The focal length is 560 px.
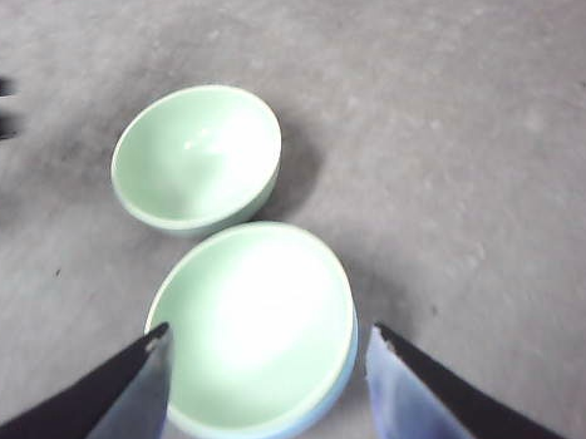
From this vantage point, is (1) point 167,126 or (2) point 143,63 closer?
(1) point 167,126

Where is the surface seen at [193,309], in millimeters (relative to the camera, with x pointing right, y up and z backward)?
(-69, -63, -392)

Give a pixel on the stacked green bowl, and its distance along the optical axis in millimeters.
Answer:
(257, 330), 389 millimeters

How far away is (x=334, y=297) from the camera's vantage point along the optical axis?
36.5cm

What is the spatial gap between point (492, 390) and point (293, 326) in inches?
5.23

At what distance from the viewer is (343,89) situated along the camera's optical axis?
52.0 cm

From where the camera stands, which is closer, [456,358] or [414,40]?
[456,358]

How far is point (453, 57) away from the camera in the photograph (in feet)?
1.692

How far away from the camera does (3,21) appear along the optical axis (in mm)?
661

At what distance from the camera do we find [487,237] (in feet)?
1.372

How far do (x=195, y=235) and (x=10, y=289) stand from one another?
0.170 meters

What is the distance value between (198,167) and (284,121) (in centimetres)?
8.9

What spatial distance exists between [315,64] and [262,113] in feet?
0.387

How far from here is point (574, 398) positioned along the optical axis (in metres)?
0.355

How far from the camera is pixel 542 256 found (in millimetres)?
404

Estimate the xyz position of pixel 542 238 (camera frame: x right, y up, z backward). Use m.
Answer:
(0.177, -0.014, -0.410)

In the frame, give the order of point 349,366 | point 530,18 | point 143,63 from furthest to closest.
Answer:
point 143,63 > point 530,18 > point 349,366

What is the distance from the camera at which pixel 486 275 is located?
0.403 metres

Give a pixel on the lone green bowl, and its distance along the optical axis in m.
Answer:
(197,154), 0.495 m
